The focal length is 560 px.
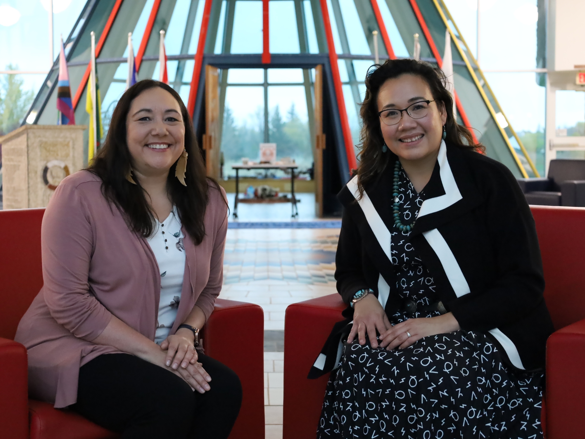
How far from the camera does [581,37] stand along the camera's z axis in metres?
11.5

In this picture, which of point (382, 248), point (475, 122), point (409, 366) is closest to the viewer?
point (409, 366)

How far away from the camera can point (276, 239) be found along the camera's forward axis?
25.0 ft

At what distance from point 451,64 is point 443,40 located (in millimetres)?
1414

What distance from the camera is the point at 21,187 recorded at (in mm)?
7153

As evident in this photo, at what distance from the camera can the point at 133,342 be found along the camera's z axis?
4.88ft

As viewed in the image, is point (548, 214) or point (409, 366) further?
point (548, 214)

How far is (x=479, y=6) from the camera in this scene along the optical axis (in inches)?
484

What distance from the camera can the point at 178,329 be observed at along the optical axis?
5.33ft

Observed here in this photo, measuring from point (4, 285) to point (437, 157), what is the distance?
55.4 inches

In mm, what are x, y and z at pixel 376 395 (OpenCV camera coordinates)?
(214, 446, 1436)

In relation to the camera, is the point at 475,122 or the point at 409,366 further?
the point at 475,122

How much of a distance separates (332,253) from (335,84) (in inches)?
187

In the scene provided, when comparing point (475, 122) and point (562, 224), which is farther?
point (475, 122)

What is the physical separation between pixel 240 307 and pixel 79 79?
9.95m

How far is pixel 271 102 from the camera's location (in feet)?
55.4

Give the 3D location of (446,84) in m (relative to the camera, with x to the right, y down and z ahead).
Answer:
(0.49, -0.43, 1.81)

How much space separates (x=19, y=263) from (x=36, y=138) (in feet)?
18.8

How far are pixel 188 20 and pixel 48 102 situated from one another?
3092mm

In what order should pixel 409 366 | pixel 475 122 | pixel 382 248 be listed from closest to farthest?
1. pixel 409 366
2. pixel 382 248
3. pixel 475 122

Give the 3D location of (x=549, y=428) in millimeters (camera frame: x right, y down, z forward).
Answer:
(630, 513, 1396)

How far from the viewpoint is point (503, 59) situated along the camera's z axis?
12.2 m

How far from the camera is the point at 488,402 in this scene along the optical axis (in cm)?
140
